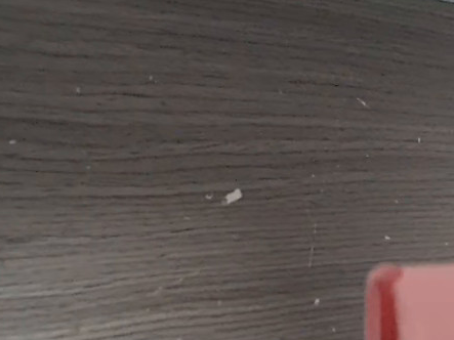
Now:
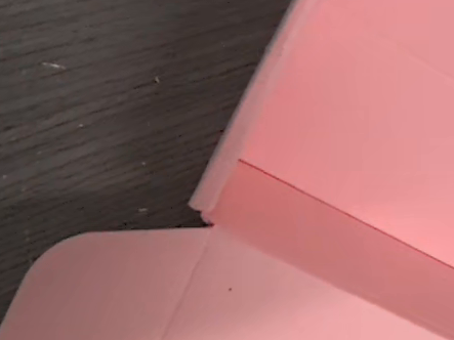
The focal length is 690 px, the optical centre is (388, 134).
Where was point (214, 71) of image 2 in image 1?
[453, 148]
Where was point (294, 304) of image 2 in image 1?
out of view
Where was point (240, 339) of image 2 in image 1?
out of view
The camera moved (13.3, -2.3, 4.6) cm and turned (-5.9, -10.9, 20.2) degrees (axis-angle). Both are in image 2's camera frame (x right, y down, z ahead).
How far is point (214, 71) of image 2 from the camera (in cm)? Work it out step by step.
Same point in image 1: (453, 148)
Lens distortion: small
Without the rotation = (453, 148) rotated by (5.9, 10.9, -20.2) degrees = (576, 29)
Disparity in x = 576 - 214 = 362 px
Pixels from centre = 576 - 388 = 188 px
Depth = (focal length · move right - pixels from centre · move ahead) / disparity = (690 · 13.3 - 188 · 4.6) / 362 = (9177 - 864.8) / 362 = 8312.2 / 362 = 23.0 cm
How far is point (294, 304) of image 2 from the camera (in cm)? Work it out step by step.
Same point in image 1: out of view, so can't triangulate
Estimated depth ≈ 21.9 cm
